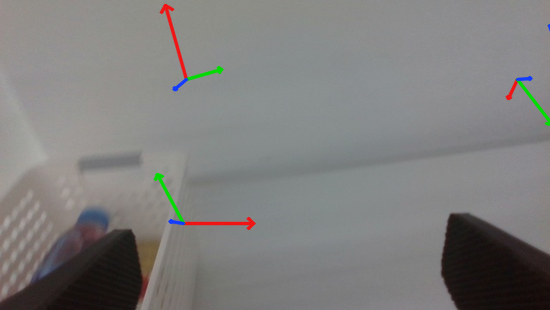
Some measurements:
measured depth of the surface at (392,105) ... 66 centimeters
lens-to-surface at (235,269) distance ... 48 centimeters
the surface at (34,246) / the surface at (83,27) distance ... 29 centimeters
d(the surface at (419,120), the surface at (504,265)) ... 63 centimeters
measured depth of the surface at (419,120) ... 68 centimeters
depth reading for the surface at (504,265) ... 9 centimeters
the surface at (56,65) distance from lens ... 55 centimeters
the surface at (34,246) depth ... 41 centimeters
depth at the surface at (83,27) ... 52 centimeters
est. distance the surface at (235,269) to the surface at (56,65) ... 38 centimeters
